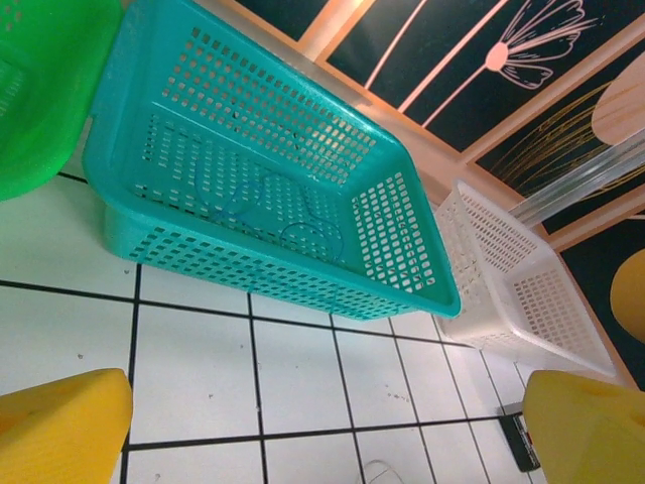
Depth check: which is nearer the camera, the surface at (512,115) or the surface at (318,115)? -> the surface at (318,115)
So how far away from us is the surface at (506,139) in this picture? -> 666 millimetres
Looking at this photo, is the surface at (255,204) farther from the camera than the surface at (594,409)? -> yes
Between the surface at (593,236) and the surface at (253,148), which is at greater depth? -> the surface at (593,236)
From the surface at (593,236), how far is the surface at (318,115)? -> 613 millimetres
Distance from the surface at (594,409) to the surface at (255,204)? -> 393 millimetres
